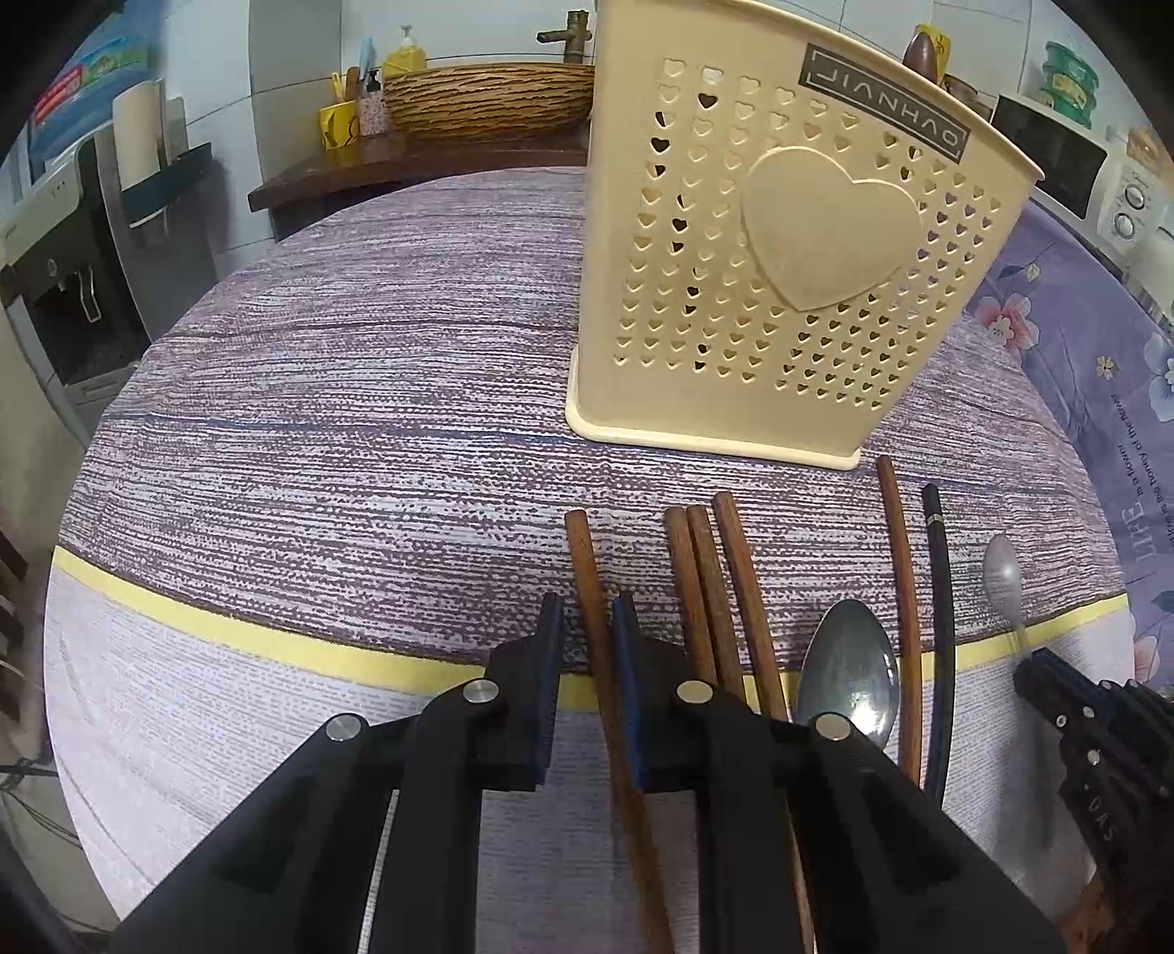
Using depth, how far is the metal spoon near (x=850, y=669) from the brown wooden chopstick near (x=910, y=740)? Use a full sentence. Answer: Between the metal spoon near (x=850, y=669) and the brown wooden chopstick near (x=910, y=740), the distance is 4.7 cm.
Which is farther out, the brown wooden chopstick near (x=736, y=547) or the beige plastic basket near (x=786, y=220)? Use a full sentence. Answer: Looking at the brown wooden chopstick near (x=736, y=547) and the beige plastic basket near (x=786, y=220), the one further back is the brown wooden chopstick.
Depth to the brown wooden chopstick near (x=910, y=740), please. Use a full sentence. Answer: The brown wooden chopstick near (x=910, y=740) sits 10.5 cm from the camera.
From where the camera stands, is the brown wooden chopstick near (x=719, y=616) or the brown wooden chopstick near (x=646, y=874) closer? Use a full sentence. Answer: In this photo, of the brown wooden chopstick near (x=719, y=616) and the brown wooden chopstick near (x=646, y=874), the one closer to the camera is the brown wooden chopstick near (x=646, y=874).
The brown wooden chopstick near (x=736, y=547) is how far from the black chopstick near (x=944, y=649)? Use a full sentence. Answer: The direct distance between the black chopstick near (x=944, y=649) and the brown wooden chopstick near (x=736, y=547) works out to 10.0 cm.
